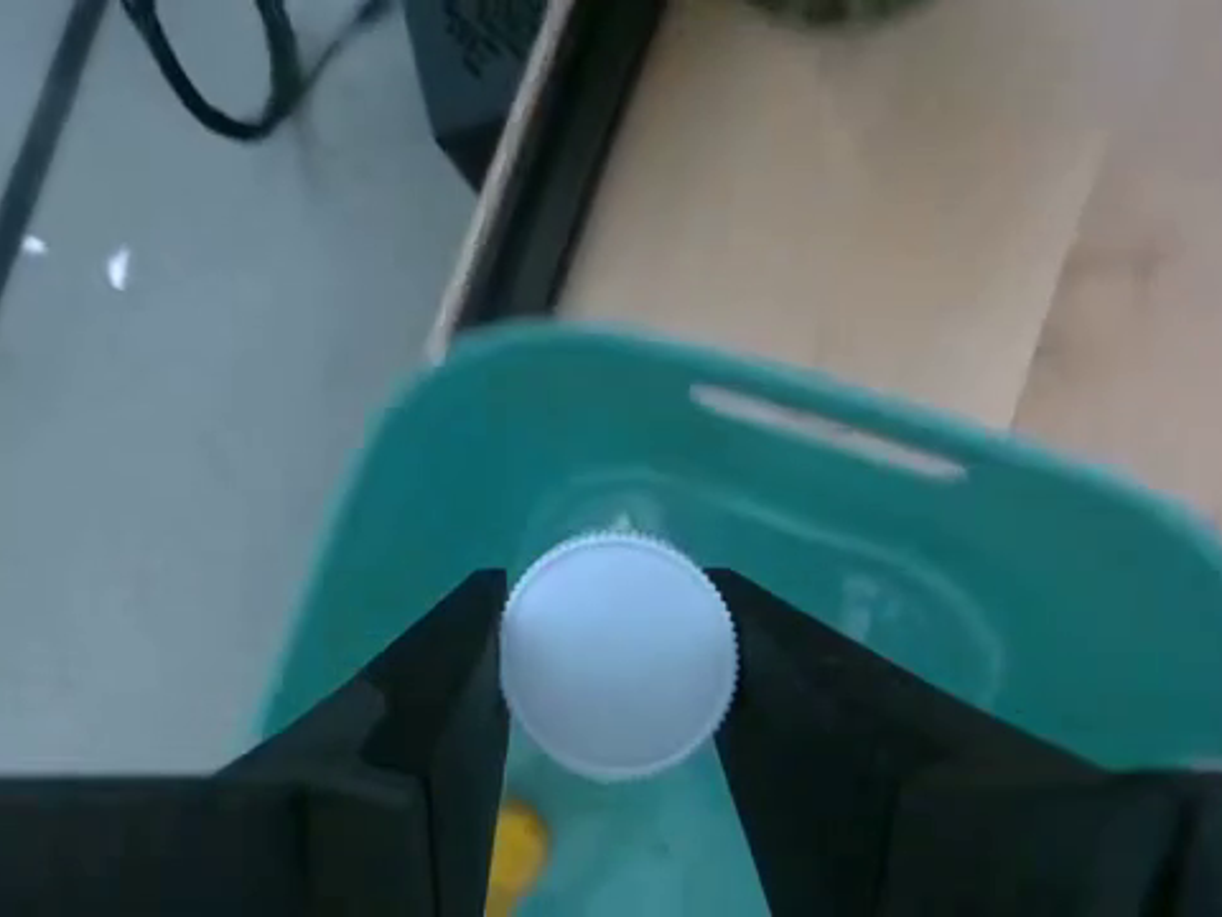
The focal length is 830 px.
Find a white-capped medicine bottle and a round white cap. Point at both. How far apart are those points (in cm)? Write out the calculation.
White-capped medicine bottle: at (619, 655), depth ~ 9.0 cm
Round white cap: at (714, 635), depth ~ 9.0 cm
Difference across the image ~ 1.0 cm
Depth difference = 9.0 - 9.0 = 0.0 cm
Total distance = sqrt(difference across the image**2 + depth difference**2) = sqrt(1.0**2 + 0.0**2) = 1.0 cm
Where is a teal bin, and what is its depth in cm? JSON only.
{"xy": [1037, 551], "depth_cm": 14.4}
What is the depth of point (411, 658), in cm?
8.0
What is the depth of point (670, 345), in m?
0.124
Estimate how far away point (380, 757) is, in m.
0.061
